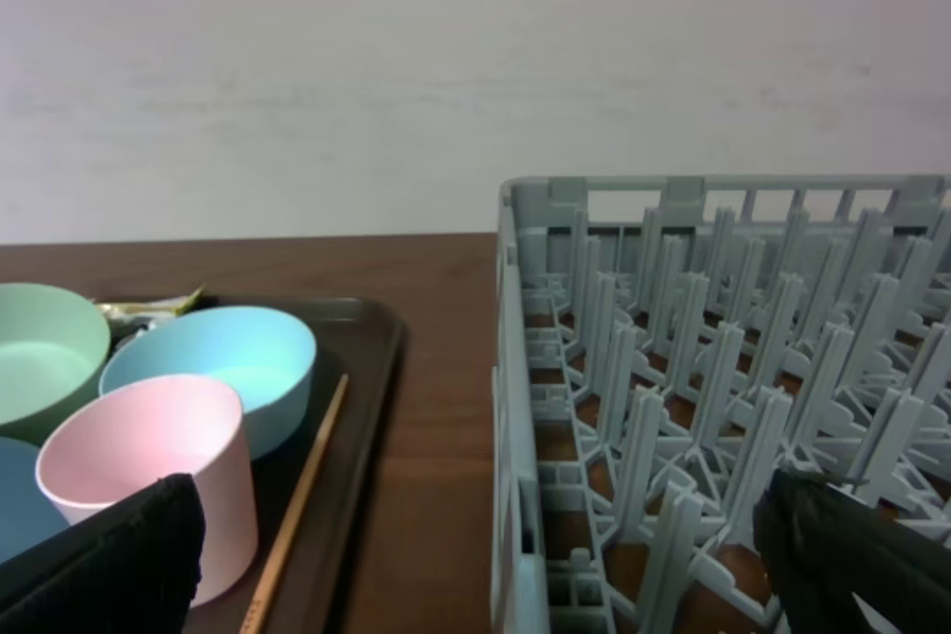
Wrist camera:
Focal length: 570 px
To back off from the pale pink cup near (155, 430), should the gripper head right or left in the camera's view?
right
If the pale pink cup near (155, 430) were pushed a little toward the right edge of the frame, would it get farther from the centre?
no
